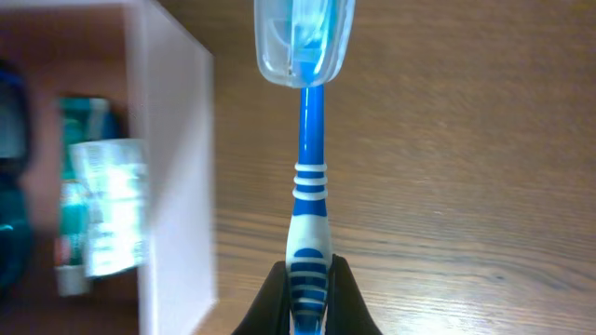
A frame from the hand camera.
Of the brush at (310, 186) and the packet at (110, 205), the lower depth value goes to the brush.
The image puts pixel (390, 261) at a depth of 0.219 metres.
The estimated depth of pixel (220, 145) from the camera is 0.227 metres.
Looking through the camera, pixel (187, 269) is about 0.185 metres away.
The front-to-back separation from pixel (81, 22) back to pixel (346, 66) is 0.052 metres.
The distance between the lens and pixel (51, 184) is 0.238 metres.
